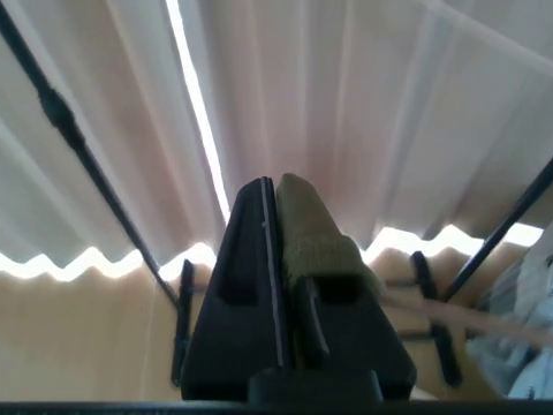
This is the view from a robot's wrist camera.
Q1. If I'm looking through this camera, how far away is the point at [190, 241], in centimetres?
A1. Close to 108.2 centimetres.

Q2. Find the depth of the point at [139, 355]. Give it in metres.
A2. About 1.038 metres from the camera.

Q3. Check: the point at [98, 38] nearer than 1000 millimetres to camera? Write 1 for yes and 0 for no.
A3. 1

